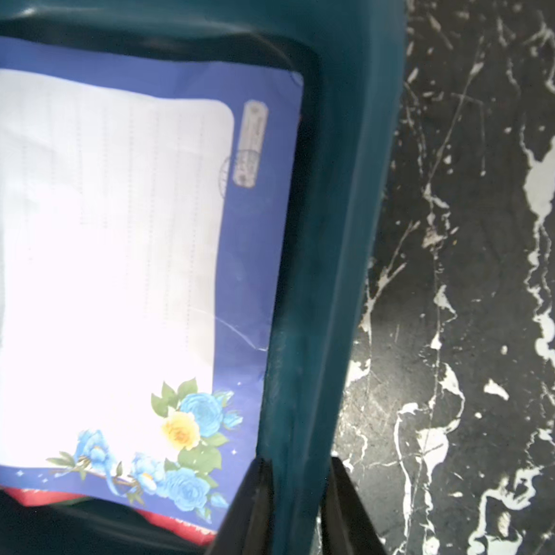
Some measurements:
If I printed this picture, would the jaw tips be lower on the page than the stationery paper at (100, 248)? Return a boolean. true
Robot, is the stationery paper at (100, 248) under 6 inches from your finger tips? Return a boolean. true
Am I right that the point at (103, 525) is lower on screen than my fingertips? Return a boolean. true
